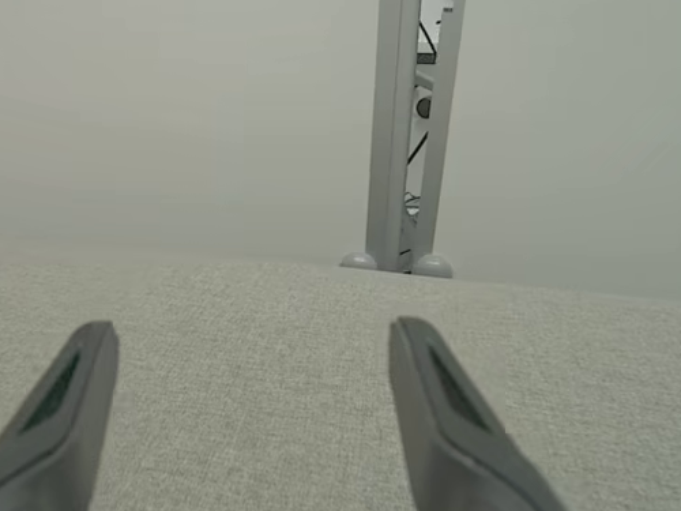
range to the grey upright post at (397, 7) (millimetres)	556
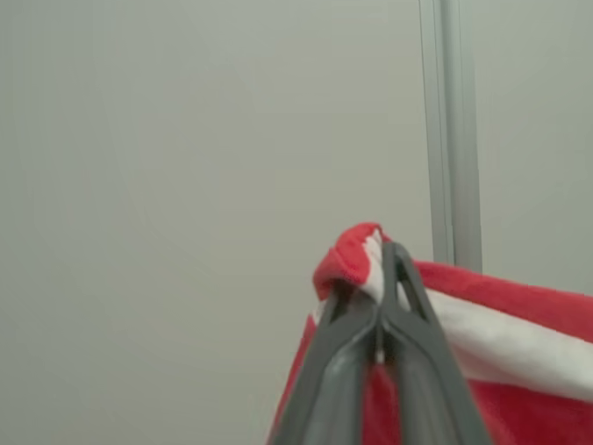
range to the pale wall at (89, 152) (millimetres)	405
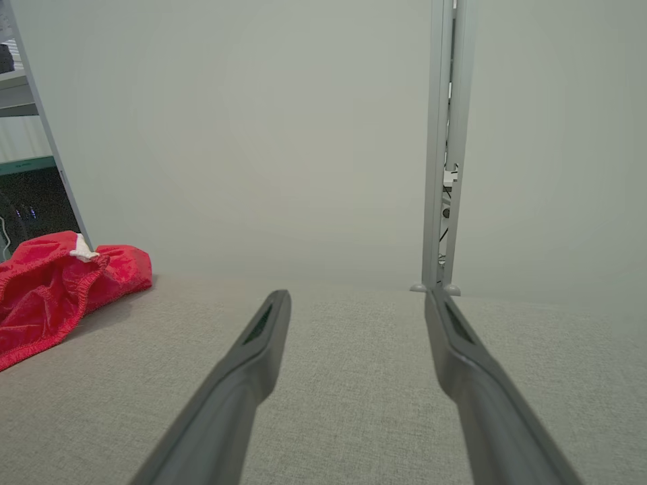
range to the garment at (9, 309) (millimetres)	360
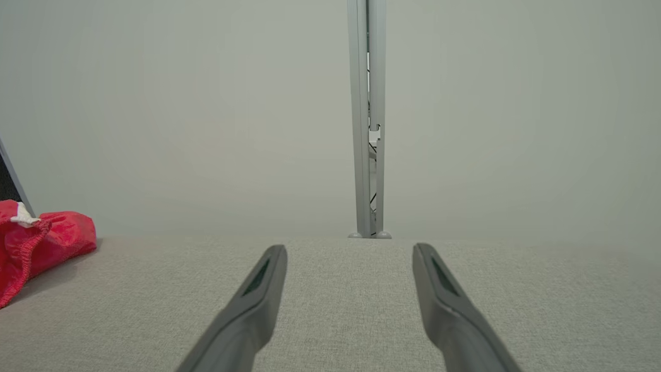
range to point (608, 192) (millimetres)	623
